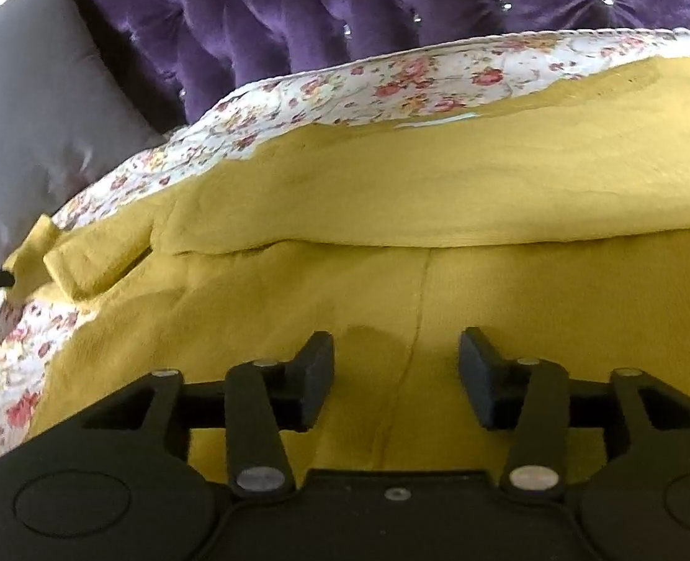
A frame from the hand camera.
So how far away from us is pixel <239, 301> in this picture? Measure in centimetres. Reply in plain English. Pixel <239, 301> lies at roughly 19.6 cm from the camera.
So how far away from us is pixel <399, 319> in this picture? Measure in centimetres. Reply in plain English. Pixel <399, 319> lies at roughly 15.7 cm from the camera.
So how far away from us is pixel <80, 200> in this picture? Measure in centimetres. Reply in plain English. Pixel <80, 200> lies at roughly 46.7 cm from the camera.
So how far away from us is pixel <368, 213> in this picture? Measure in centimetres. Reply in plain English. Pixel <368, 213> lies at roughly 20.5 cm from the camera.
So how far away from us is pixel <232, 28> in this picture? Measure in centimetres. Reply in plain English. Pixel <232, 28> lies at roughly 50.1 cm from the camera.
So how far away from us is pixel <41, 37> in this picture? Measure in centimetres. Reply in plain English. Pixel <41, 37> lies at roughly 43.8 cm from the camera.
